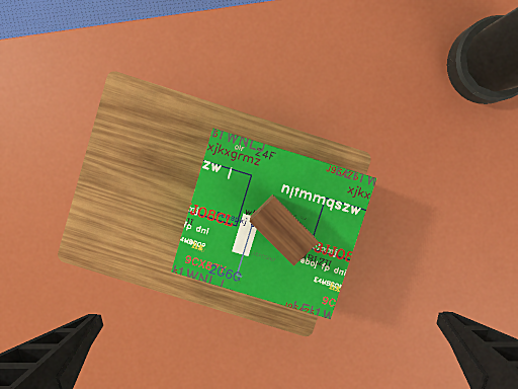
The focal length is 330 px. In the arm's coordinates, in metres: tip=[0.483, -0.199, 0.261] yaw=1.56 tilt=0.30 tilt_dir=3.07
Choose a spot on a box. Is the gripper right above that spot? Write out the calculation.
Box: pixel (243, 250)
Spot straight below the gripper: (262, 228)
Offset right in the picture ≈ -0.019 m
Offset up in the picture ≈ -0.026 m
Picture right, in the arm's axes = (cos(yaw), sin(yaw)) = (cos(1.56), sin(1.56)) = (0.011, 1.000)
Picture up, in the arm's axes = (-sin(yaw), cos(yaw)) = (-1.000, 0.011)
Move = offset right × picture right + offset up × picture up = -0.019 × (0.011, 1.000) + (-0.026) × (-1.000, 0.011) = (0.026, -0.019) m
New position = tip + move = (0.483, -0.199) + (0.026, -0.019) = (0.509, -0.218) m
Distance to move = √(0.026² + (-0.019)²) = 0.032 m
Lined up (within 0.02 m)? 0.032 ≥ 0.02, so no
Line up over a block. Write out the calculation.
Block: pixel (283, 230)
Spot straight below the gripper: (262, 228)
Offset right in the picture ≈ 0.017 m
Offset up in the picture ≈ -0.002 m
Picture right, in the arm's axes = (cos(yaw), sin(yaw)) = (cos(1.56), sin(1.56)) = (0.011, 1.000)
Picture up, in the arm's axes = (-sin(yaw), cos(yaw)) = (-1.000, 0.011)
Move = offset right × picture right + offset up × picture up = 0.017 × (0.011, 1.000) + (-0.002) × (-1.000, 0.011) = (0.002, 0.017) m
New position = tip + move = (0.483, -0.199) + (0.002, 0.017) = (0.485, -0.182) m
Distance to move = √(0.002² + 0.017²) = 0.017 m
Lined up before moving (within 0.02 m)? 0.017 < 0.02, so yes
